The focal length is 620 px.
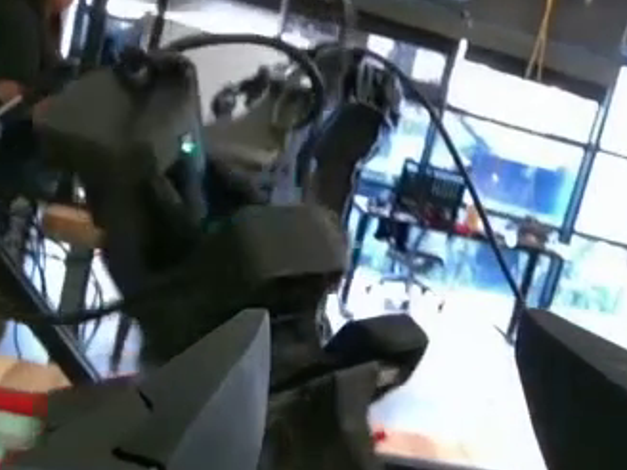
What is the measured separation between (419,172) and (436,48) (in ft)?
3.078

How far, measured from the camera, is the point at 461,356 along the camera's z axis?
3.843 metres

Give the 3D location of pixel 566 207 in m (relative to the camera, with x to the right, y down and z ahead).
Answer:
(1.917, -0.209, 4.570)

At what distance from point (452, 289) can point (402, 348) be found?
13.436 ft

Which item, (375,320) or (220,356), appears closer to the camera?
(220,356)

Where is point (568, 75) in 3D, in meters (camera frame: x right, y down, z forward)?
(1.871, -1.166, 4.416)

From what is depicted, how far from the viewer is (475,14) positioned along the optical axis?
14.005 ft

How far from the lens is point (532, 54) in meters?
4.358

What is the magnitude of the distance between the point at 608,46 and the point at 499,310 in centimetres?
209.9

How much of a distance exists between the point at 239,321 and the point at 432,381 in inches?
134.10

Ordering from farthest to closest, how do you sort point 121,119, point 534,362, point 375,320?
point 375,320
point 121,119
point 534,362

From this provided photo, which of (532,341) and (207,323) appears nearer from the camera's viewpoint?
(532,341)

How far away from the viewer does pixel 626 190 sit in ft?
15.002

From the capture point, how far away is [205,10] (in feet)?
13.274

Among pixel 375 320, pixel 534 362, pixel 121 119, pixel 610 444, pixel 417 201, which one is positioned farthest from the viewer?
pixel 417 201

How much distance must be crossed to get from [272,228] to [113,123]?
3.19 inches

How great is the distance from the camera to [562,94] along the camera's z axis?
443.3 centimetres

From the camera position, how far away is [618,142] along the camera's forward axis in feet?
14.831

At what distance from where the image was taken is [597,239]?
460.5 cm

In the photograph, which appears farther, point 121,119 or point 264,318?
point 121,119

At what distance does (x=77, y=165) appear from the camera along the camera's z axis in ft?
0.880

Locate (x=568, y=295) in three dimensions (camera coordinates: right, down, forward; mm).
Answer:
(1973, 465, 4666)

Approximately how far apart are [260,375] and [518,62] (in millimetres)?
4701
